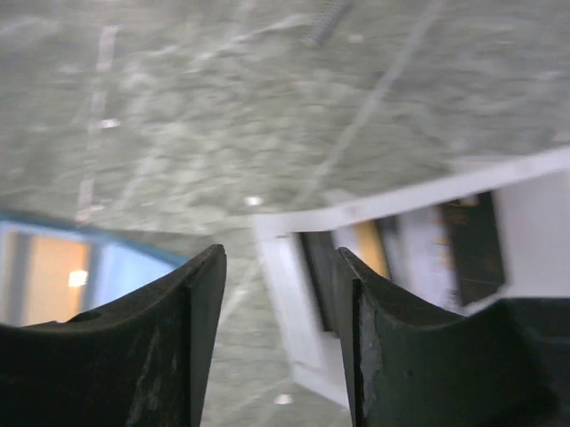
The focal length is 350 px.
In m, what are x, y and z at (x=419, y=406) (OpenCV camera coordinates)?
(0.022, 0.033, 0.059)

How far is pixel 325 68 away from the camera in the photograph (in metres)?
0.238

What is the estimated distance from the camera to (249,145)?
0.244m

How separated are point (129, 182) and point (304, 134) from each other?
12.7cm

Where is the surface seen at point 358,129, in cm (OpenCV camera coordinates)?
(4.7, -5.7, 24.5)

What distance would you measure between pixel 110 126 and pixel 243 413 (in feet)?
0.782

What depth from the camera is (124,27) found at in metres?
0.229

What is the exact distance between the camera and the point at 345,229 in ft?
0.782

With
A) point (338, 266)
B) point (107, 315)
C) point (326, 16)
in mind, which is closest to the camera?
point (107, 315)

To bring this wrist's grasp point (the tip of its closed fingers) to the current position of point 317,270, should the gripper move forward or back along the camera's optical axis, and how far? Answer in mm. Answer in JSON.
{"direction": "forward", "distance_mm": 90}

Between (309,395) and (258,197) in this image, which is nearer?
(258,197)

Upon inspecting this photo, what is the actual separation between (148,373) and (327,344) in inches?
7.17

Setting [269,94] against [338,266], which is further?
[269,94]

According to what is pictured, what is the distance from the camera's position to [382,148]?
9.74 inches

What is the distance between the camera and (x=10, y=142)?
23.8cm

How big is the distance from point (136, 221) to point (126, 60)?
110 millimetres

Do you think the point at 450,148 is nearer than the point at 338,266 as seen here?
No

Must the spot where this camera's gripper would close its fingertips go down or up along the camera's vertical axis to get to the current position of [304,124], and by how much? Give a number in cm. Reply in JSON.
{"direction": "up", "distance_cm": 7.7}

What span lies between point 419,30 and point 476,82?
0.178 ft

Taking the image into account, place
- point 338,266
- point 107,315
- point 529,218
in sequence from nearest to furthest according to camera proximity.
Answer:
1. point 107,315
2. point 338,266
3. point 529,218

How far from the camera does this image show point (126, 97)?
0.236 m

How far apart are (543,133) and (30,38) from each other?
14.14 inches

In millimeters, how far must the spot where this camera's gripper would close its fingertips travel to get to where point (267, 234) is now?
105

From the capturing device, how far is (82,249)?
0.239m

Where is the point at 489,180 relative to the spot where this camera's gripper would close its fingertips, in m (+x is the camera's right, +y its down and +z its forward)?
(0.102, -0.032, 0.025)

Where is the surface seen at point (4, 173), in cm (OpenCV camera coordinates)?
(-20.0, -2.6, 24.2)

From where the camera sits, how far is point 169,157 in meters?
0.244
